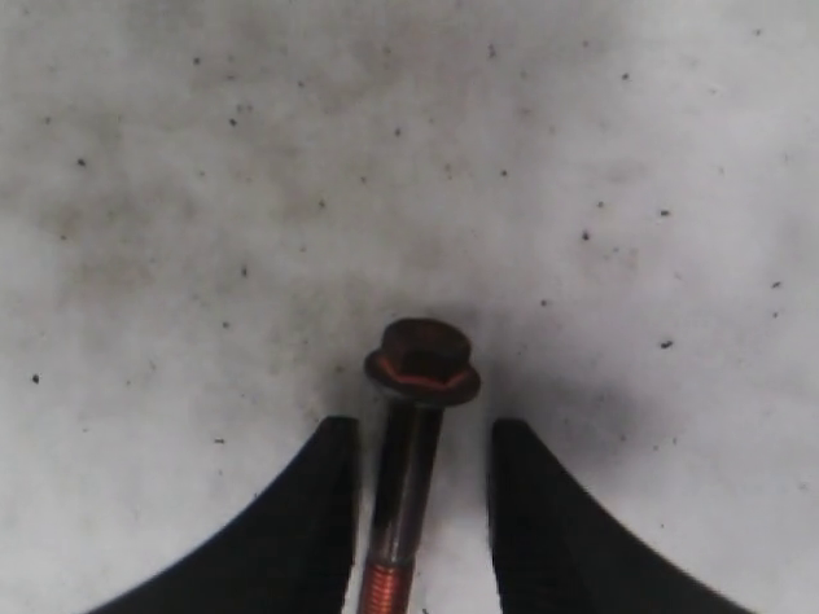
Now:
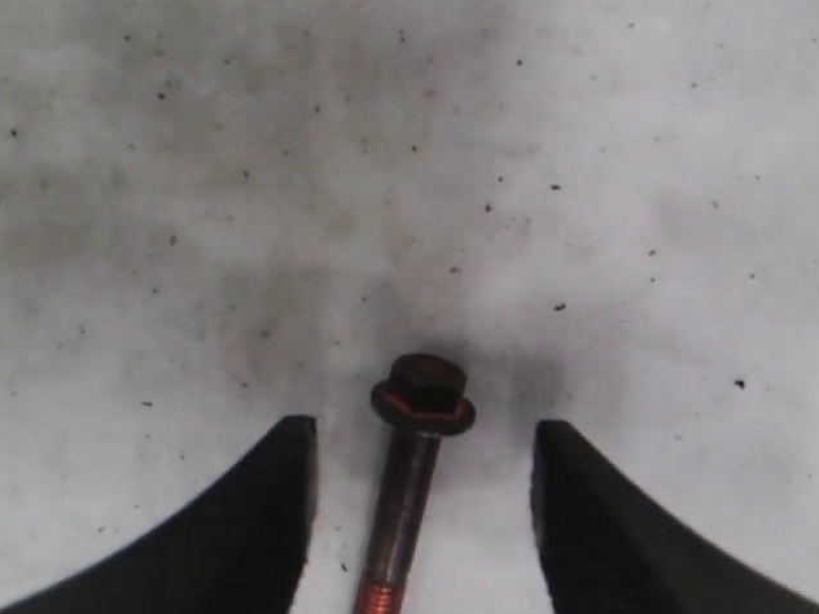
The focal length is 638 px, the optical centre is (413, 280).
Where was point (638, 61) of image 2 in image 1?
[765, 70]
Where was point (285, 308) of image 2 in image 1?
[362, 344]
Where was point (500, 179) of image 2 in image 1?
[600, 205]
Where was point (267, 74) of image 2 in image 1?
[344, 95]
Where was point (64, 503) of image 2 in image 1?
[136, 539]
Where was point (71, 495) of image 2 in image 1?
[143, 531]
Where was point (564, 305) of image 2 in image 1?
[671, 342]
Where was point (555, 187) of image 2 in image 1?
[664, 213]
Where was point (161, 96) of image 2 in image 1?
[232, 122]
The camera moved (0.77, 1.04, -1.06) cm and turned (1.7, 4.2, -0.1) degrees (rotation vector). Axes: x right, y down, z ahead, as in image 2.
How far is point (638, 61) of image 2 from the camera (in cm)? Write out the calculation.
Same point in image 1: (765, 70)
Lens distortion: small
Without the rotation = (765, 70) rotated by (-1.7, -4.2, 0.1) degrees = (704, 98)
Parallax in x = 704 − 638 = 66 px
Pixels from centre = 704 − 413 = 291 px
Depth = (focal length × move right − pixels from centre × move ahead) / parallax = (638 × 0.77 − 291 × (-1.06)) / 66 = (491.26 − (-308.46)) / 66 = 799.72 / 66 = 12.1 cm
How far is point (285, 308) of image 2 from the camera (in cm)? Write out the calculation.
Same point in image 1: (362, 344)
Lens distortion: small
Without the rotation = (362, 344) rotated by (-1.7, -4.2, 0.1) degrees = (314, 364)
Parallax in y = 364 − 308 = 56 px
Pixels from centre = 364 − 280 = 84 px
Depth = (focal length × move down − pixels from centre × move ahead) / parallax = (638 × 1.04 − 84 × (-1.06)) / 56 = (663.52 − (-89.04)) / 56 = 752.56 / 56 = 13.4 cm
